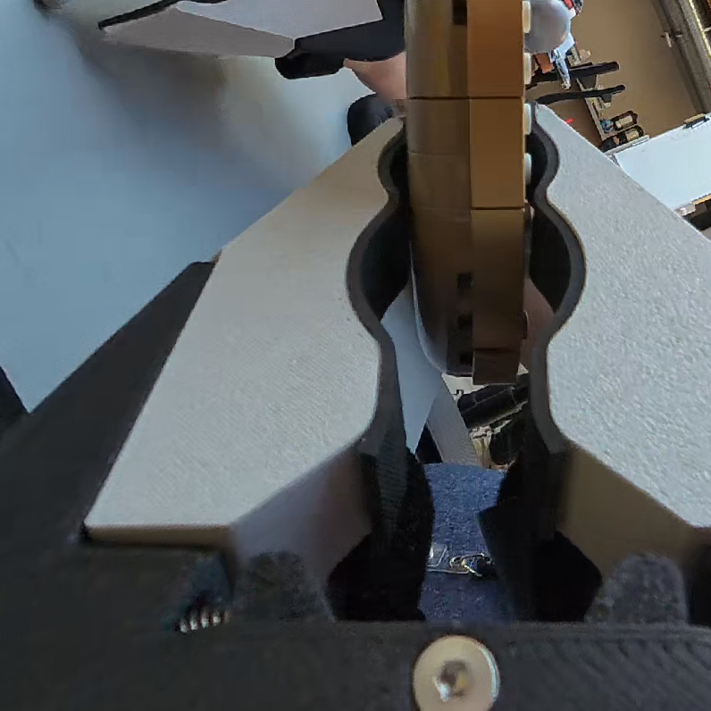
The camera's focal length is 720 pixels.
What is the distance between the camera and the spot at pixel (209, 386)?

8.4 centimeters

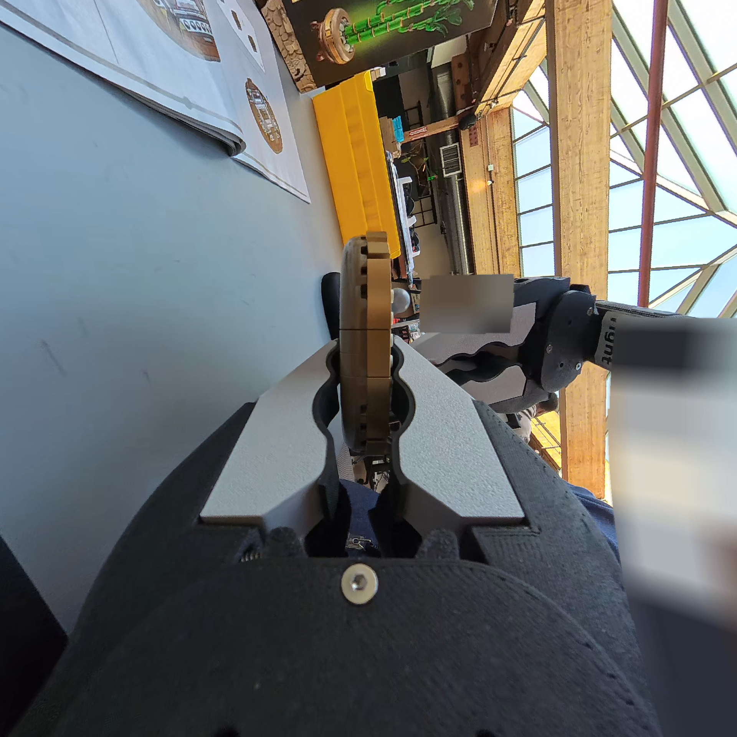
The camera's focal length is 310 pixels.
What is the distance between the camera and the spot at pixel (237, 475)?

7.2 centimeters

